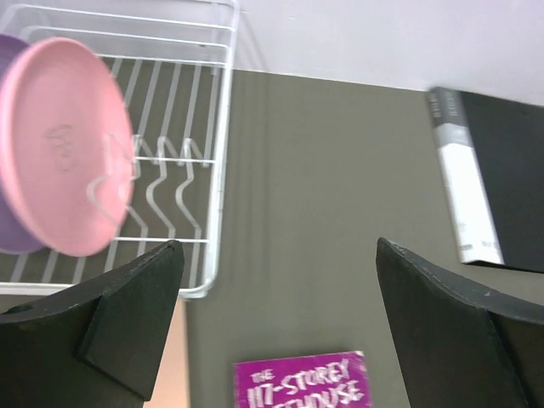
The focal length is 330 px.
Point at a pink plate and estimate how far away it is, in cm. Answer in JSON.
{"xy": [66, 132], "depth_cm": 30.5}
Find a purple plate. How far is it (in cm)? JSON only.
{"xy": [15, 240], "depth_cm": 28.3}
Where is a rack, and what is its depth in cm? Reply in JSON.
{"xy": [168, 51], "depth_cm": 51.8}
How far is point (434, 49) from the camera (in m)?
0.514
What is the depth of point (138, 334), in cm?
10.4
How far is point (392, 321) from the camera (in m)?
0.128
